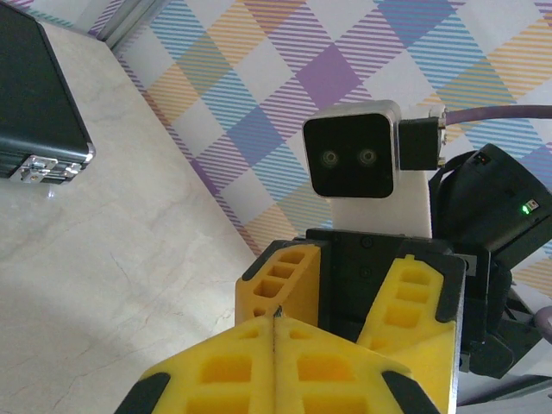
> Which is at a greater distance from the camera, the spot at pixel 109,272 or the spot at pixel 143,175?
The spot at pixel 143,175
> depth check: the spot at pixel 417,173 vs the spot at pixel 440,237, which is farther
The spot at pixel 440,237
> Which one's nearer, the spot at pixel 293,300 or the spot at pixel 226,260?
The spot at pixel 293,300
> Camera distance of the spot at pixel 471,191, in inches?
8 in
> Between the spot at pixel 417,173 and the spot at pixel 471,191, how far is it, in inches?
3 in
